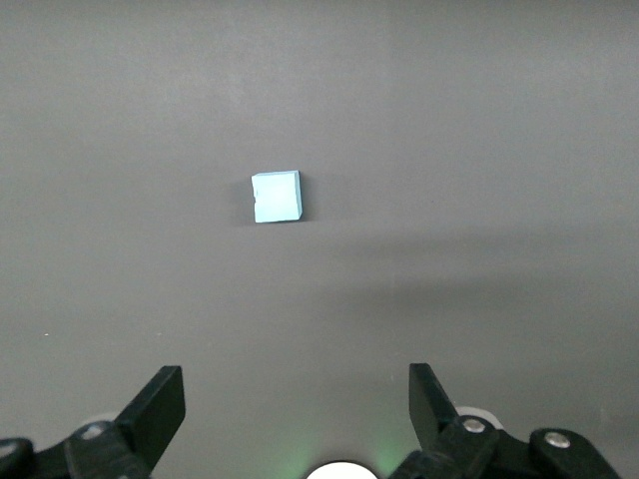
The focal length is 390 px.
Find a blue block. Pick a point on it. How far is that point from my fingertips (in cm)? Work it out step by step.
Where the fingertips would meet: at (298, 390), depth ≈ 16.4 cm
Blue block: at (276, 189), depth ≈ 52.6 cm
Forward = object depth - fingertip depth = 52.6 - 16.4 = 36.2 cm
Right of the fingertips ≈ -5.3 cm
Down from the fingertips ≈ -13.7 cm
Total distance = √(forward² + right² + down²) = √(36.2² + (-5.3)² + (-13.7)²) = 39.1 cm
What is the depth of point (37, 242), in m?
0.599
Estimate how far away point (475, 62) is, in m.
0.522
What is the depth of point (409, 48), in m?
0.520
